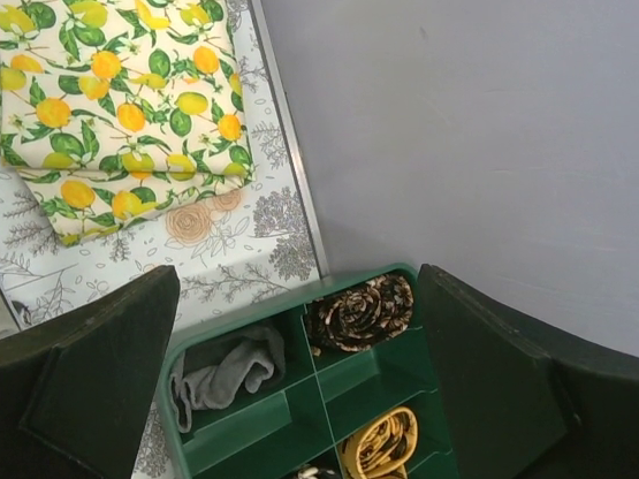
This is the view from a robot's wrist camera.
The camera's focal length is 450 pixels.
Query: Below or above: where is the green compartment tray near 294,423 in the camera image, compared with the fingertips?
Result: below
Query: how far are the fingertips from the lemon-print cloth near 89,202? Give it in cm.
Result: 23.0cm
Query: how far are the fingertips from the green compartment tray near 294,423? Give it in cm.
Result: 30.8cm
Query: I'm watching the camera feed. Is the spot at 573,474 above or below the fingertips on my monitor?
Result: below
